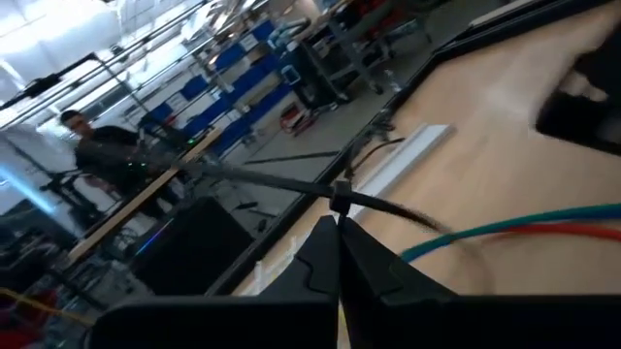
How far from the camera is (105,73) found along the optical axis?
4.039 m

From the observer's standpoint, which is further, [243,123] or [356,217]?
[243,123]

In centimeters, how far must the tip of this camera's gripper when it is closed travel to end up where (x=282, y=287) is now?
5.1

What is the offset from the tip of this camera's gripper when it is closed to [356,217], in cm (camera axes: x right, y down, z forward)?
(4.1, 2.8, 25.2)

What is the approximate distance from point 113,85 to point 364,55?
3.188m

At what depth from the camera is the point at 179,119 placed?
4.245m

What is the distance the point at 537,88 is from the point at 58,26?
206.59 inches

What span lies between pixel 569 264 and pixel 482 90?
292 mm

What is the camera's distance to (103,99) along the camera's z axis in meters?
3.929

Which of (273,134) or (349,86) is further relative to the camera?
(273,134)

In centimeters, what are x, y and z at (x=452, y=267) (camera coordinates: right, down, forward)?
(10.4, 6.7, 23.2)

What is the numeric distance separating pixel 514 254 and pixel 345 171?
11.81 inches

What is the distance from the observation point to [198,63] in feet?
14.726

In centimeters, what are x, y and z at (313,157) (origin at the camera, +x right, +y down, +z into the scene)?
(1.3, -18.9, 304.1)

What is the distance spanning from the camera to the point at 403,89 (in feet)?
1.814

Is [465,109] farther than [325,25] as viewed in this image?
No

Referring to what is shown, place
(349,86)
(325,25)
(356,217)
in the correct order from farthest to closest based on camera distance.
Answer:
(349,86) > (325,25) > (356,217)

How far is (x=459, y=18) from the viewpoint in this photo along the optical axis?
3.372 metres

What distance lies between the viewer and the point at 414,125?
18.04 inches

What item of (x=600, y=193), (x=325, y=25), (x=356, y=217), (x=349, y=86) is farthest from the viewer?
(x=349, y=86)

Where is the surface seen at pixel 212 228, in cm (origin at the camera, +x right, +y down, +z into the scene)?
(-57.4, 29.5, 180.9)

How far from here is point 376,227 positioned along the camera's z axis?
32.8 cm

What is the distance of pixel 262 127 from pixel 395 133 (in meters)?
4.173

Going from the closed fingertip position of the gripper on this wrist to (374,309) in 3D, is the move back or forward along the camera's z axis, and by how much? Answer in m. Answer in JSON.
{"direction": "back", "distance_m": 0.044}

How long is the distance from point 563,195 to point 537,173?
0.111ft

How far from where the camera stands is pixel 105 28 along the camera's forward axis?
13.715ft

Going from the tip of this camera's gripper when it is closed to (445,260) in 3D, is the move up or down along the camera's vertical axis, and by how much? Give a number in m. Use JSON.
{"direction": "down", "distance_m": 0.045}
